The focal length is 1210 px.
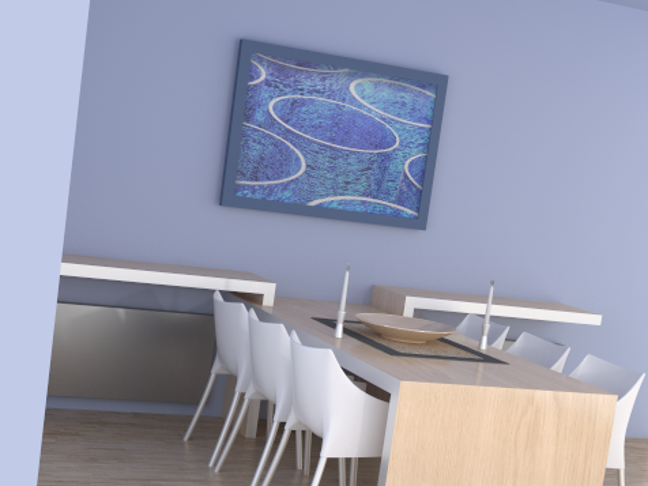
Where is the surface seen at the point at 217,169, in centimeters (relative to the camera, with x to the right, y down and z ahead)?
(-59, -40, 667)

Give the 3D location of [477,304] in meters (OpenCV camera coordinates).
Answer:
(0.87, 0.35, 6.82)

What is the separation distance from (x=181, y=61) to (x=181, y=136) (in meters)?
0.40

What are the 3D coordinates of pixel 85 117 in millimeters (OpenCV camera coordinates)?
(-1249, -651, 6385)

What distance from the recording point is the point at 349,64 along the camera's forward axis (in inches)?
268

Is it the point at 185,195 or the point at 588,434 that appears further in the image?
the point at 185,195

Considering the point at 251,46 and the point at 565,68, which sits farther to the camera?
the point at 565,68

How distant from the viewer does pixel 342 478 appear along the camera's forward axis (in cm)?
535

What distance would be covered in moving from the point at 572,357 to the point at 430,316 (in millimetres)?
1059

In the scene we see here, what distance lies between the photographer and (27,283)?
2.16m

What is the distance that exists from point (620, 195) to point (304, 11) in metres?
2.37

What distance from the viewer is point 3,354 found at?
7.82ft

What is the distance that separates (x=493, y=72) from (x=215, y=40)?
67.1 inches

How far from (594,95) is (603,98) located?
0.24ft

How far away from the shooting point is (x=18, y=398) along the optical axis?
2148mm

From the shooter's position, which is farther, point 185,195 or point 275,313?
point 185,195

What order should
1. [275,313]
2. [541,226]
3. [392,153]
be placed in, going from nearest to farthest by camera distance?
[275,313], [392,153], [541,226]

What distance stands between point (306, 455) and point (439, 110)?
231cm

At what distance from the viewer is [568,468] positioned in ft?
16.1

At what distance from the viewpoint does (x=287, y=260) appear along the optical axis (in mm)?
6875

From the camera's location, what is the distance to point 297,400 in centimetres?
489

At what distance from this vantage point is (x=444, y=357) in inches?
211

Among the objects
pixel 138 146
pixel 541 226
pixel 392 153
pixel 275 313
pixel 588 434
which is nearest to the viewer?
pixel 588 434
